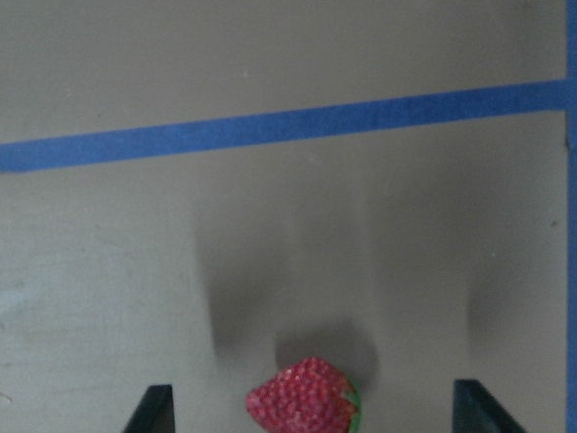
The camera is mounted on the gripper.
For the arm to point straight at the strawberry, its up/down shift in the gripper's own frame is 4 millimeters down.
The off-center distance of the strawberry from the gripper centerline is 3 millimeters left.
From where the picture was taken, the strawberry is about 149 millimeters away.
